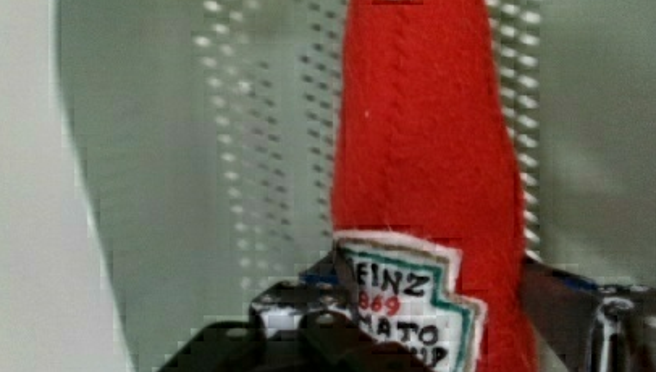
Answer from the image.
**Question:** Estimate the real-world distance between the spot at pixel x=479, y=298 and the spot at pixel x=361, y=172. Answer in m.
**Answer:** I get 0.053m.

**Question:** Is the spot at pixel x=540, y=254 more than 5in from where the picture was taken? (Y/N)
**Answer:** Y

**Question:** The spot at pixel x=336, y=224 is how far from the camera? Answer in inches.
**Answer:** The camera is 6.2in from the spot at pixel x=336, y=224.

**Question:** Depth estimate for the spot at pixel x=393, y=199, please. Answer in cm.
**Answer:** I'd estimate 15.0cm.

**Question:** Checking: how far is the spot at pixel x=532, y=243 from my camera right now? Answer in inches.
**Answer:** Roughly 7.5in.

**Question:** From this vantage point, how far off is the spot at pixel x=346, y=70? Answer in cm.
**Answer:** Somewhere near 15.6cm.

